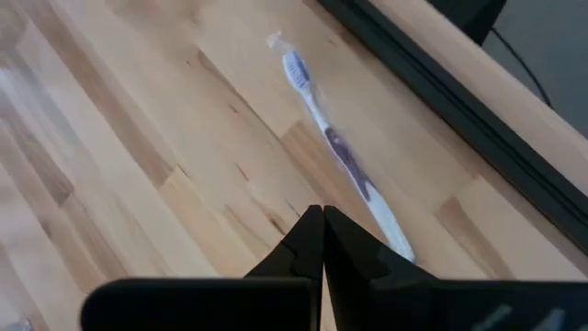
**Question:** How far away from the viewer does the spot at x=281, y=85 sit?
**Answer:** 240 millimeters

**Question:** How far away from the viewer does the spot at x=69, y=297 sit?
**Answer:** 359 millimeters

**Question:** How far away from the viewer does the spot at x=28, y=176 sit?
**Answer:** 373 millimeters

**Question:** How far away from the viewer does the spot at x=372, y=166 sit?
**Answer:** 219 millimeters

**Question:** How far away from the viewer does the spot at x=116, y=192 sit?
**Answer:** 318 millimeters

